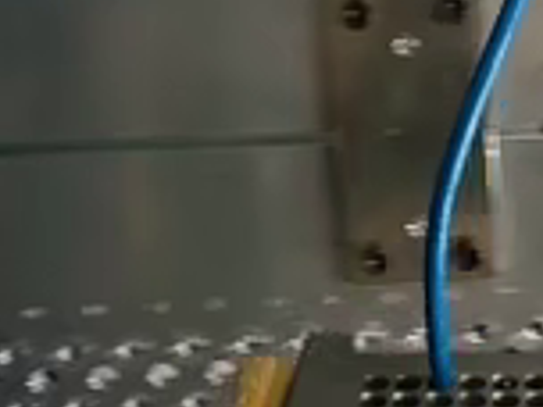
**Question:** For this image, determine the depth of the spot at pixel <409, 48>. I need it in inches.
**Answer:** ~13.4 in

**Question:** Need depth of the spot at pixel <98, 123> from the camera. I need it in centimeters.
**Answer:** ~36.5 cm

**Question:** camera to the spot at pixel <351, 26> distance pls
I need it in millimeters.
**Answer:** ~345 mm

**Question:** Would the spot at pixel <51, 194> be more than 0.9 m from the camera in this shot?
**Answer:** no

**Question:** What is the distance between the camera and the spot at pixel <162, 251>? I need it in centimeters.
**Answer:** ~37.1 cm

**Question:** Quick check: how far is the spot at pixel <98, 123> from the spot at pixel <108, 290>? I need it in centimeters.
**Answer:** ~5.7 cm

